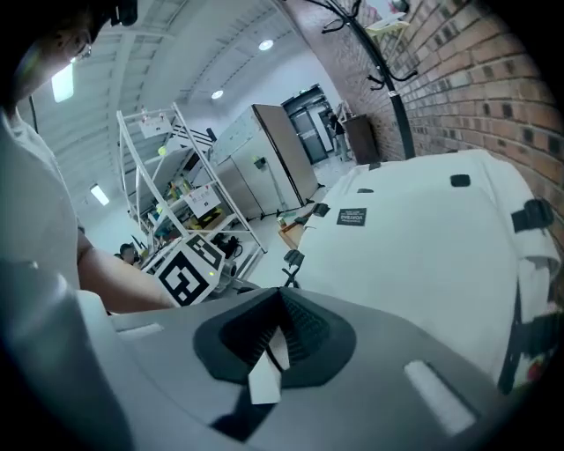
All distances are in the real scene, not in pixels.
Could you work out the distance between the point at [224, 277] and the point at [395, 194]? around 0.273 meters
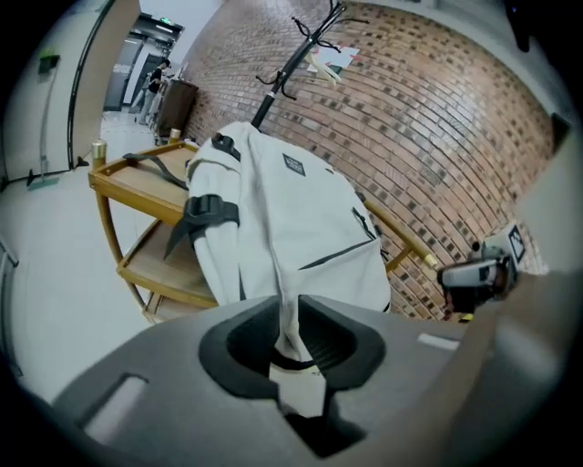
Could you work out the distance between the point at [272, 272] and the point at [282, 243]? around 0.029 meters
